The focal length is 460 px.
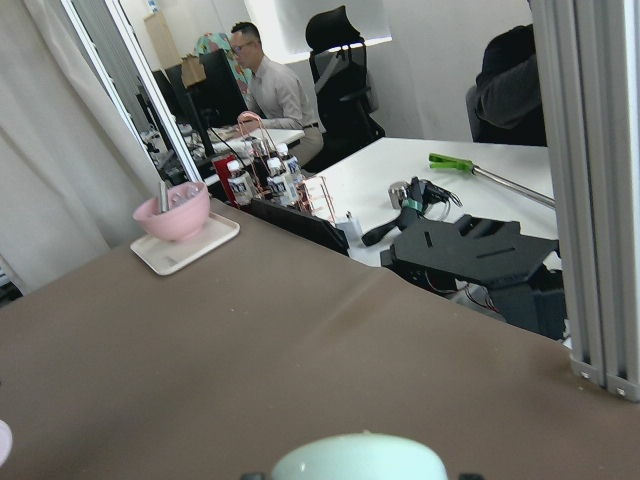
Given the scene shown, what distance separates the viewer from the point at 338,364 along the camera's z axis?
0.648 m

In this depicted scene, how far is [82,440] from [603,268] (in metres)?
0.734

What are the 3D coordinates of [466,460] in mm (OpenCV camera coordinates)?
(140, 215, 446)

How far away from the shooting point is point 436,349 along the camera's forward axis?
0.604 meters

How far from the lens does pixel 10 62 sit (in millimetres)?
1312

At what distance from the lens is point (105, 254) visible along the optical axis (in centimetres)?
160.5

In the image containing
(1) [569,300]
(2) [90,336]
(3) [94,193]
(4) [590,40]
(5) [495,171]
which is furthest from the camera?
(3) [94,193]

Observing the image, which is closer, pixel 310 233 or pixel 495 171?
pixel 310 233

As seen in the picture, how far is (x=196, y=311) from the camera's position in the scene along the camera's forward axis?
0.968 m

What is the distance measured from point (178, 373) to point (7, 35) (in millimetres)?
1151

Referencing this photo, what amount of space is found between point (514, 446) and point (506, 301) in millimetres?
237

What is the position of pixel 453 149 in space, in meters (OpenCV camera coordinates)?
(0.417, -0.281, 1.459)

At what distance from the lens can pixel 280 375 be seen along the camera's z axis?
67.1 cm

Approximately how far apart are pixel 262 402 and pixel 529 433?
0.339 meters

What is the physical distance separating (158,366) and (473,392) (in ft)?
1.808

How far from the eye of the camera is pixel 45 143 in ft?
4.602

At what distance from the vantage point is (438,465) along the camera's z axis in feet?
0.459

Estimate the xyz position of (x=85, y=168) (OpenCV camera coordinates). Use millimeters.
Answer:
(-756, -225, 1482)

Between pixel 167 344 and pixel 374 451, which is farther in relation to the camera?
pixel 167 344

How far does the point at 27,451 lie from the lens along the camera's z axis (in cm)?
72.4

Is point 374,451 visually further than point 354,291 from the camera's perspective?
No

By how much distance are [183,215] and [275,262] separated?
0.378 m

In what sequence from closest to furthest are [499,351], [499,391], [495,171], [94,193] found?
1. [499,391]
2. [499,351]
3. [495,171]
4. [94,193]
